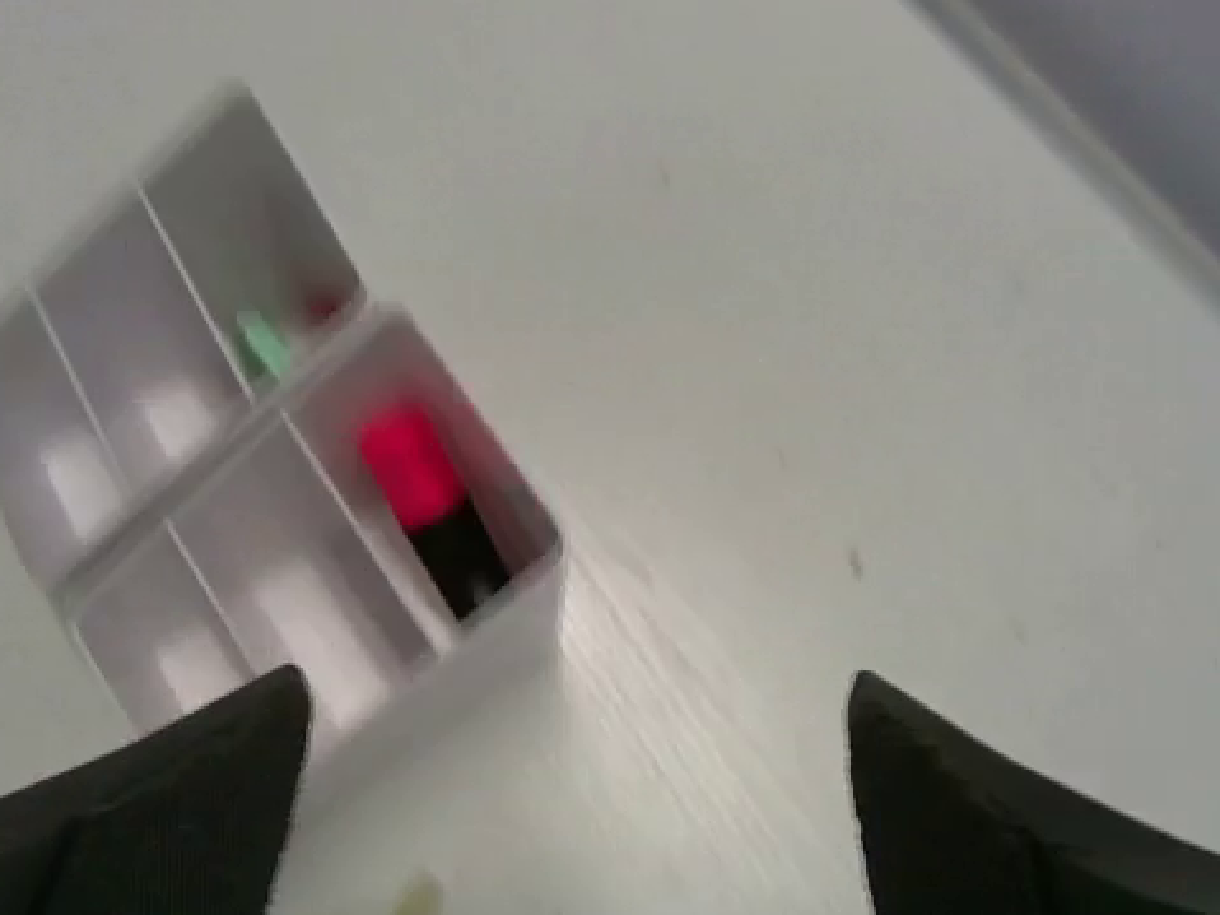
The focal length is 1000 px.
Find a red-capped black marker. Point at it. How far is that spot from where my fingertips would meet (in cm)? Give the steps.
Where the fingertips would meet: at (574, 692), depth: about 14.9 cm
Red-capped black marker: at (403, 452), depth: about 33.1 cm
Forward = object depth - fingertip depth = 33.1 - 14.9 = 18.2 cm
Right of the fingertips: about -6.4 cm
Down from the fingertips: about -5.9 cm
Distance = sqrt(forward^2 + right^2 + down^2) = sqrt(18.2^2 + (-6.4)^2 + (-5.9)^2) = 20.2 cm
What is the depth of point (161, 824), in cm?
10.1
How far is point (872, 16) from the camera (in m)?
0.516
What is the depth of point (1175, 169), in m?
0.471
